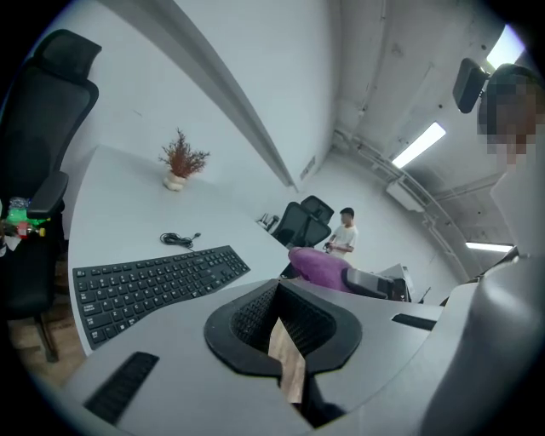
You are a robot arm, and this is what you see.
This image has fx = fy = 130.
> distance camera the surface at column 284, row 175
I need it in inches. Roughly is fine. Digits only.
93
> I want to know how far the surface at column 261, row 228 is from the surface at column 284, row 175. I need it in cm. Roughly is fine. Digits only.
166
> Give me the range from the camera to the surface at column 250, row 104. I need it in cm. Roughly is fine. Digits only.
77
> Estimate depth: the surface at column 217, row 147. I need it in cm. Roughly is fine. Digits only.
98
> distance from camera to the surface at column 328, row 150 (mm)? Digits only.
3083
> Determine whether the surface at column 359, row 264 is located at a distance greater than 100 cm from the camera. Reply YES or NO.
YES
